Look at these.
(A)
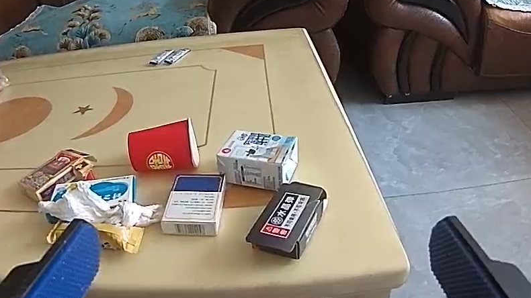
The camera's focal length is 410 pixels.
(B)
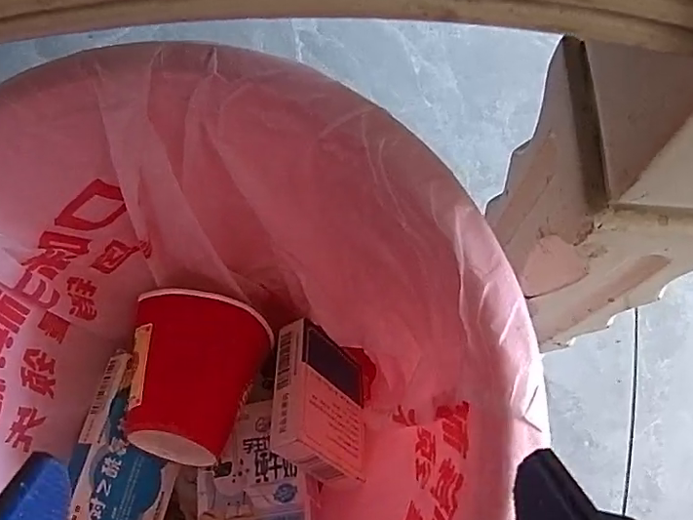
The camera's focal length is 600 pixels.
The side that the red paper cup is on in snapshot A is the left.
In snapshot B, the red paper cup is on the left.
